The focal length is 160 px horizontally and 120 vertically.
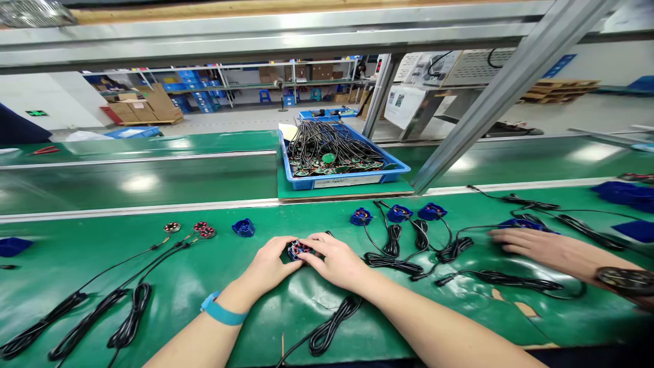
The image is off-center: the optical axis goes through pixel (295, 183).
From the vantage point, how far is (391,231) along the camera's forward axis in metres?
0.417

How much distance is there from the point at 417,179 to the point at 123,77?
399.40 inches

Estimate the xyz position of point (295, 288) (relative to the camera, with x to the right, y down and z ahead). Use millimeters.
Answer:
(1, 284, 328)

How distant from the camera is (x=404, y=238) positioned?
40.5 cm

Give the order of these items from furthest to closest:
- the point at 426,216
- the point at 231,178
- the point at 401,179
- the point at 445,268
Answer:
the point at 231,178 > the point at 401,179 > the point at 426,216 > the point at 445,268

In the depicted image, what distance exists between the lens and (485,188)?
0.565 meters

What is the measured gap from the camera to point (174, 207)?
0.549m

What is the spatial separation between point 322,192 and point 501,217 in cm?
51.5

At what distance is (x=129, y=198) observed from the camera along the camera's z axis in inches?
49.09

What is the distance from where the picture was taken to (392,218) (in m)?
0.457

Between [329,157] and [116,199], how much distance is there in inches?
69.72

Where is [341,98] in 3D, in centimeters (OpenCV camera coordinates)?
(135.1, -323.8, 459.8)

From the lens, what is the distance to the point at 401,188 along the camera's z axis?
0.518 m

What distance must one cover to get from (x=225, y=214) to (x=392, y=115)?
1.094 meters

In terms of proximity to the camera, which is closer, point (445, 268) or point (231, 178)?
point (445, 268)

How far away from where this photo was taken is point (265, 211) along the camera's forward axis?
0.511 meters

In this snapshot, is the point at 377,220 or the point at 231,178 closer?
the point at 377,220

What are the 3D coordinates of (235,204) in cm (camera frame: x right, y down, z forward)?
(-20.2, 9.4, 54.4)

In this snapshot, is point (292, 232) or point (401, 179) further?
point (401, 179)

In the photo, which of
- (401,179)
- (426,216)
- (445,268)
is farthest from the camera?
(401,179)

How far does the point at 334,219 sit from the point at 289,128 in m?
0.656

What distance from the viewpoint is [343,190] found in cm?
52.1

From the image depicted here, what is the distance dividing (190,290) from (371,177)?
1.907 feet
